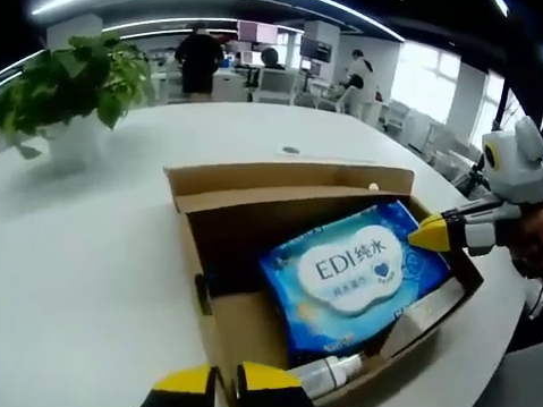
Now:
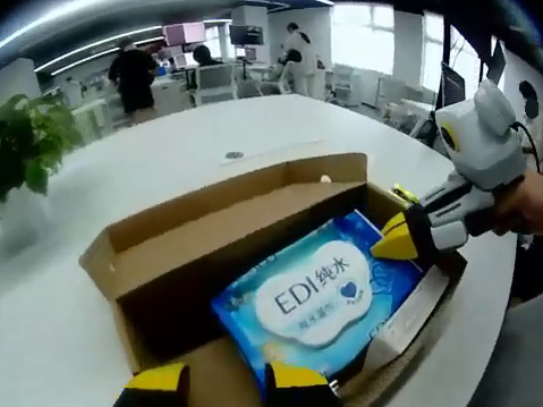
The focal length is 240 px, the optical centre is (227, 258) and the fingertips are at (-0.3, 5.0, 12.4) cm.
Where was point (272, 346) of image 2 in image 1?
[306, 306]
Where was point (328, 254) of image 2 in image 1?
[368, 235]
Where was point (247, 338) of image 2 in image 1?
[287, 295]
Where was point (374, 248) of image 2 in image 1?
[411, 236]
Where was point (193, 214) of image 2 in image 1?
[251, 183]
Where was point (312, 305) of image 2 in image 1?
[347, 276]
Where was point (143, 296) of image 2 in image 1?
[211, 220]
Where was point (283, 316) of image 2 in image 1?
[321, 281]
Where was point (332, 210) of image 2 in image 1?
[378, 198]
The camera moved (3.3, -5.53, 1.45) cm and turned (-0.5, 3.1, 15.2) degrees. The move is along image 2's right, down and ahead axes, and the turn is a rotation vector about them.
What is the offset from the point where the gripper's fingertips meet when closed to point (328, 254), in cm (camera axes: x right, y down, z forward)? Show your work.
In image 1: (368, 235)
Lens distortion: too large to triangulate
Estimated depth ≈ 20.4 cm
Right of the camera ≈ 9.1 cm
Down from the camera ≈ -0.4 cm
Offset = (right, down, depth) - fingertips = (9.1, -0.4, 20.4) - (-0.3, 5.0, 12.4) = (9.4, -5.4, 8.0) cm
Would the fingertips close on that exact spot? no
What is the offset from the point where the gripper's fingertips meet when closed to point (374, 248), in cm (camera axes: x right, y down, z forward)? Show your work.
In image 1: (411, 236)
Lens distortion: too large to triangulate
Estimated depth ≈ 19.4 cm
Right of the camera ≈ 13.8 cm
Down from the camera ≈ -0.9 cm
Offset = (right, down, depth) - fingertips = (13.8, -0.9, 19.4) - (-0.3, 5.0, 12.4) = (14.1, -5.9, 7.0) cm
Would the fingertips close on that exact spot? no
